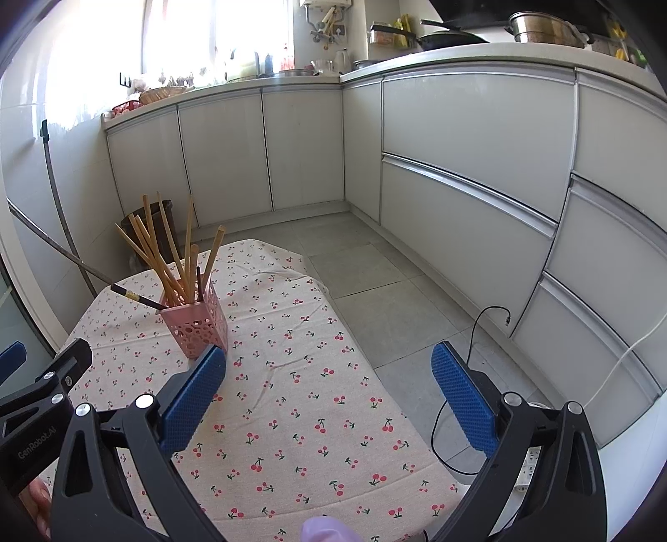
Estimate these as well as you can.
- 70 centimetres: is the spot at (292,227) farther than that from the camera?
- yes
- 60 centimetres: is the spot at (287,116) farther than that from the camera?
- yes
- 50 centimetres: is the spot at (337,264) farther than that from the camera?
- yes
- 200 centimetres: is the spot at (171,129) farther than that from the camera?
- no
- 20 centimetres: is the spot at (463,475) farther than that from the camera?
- yes
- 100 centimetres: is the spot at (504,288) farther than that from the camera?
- no
